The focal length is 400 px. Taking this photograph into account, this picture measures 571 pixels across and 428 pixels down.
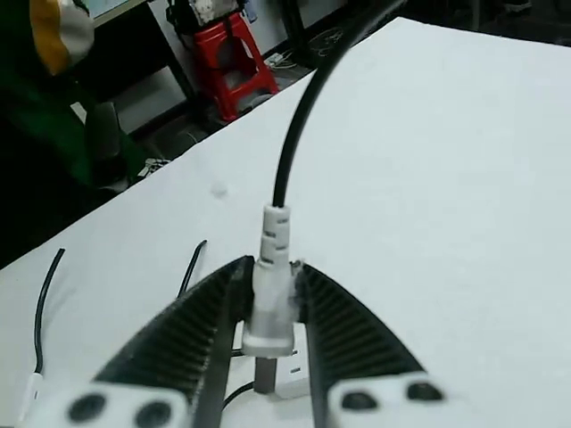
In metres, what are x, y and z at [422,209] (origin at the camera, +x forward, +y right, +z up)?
(0.322, 0.112, 0.000)

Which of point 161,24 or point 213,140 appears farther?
point 161,24

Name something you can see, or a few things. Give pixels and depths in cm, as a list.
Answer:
- white two-prong plug [270, 308]: 12.4 cm

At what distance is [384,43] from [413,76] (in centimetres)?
9.2

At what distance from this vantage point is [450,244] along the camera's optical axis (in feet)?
0.964

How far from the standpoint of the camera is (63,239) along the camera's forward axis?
1.507 ft

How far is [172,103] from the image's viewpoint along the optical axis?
1.543 metres

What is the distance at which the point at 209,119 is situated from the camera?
1.382 m

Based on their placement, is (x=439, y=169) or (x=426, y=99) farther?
(x=426, y=99)

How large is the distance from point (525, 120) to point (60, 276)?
18.28 inches

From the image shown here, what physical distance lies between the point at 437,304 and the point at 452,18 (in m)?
1.494

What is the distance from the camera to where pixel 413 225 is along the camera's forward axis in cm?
31.5

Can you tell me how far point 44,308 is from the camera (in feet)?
1.314

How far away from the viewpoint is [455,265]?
28.2cm

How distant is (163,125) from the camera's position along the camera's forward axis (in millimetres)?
1441

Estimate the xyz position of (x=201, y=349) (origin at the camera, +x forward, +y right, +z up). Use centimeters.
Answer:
(9.2, -1.8, -3.2)

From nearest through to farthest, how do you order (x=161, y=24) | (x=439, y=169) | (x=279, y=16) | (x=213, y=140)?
1. (x=439, y=169)
2. (x=213, y=140)
3. (x=161, y=24)
4. (x=279, y=16)

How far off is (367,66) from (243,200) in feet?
0.753
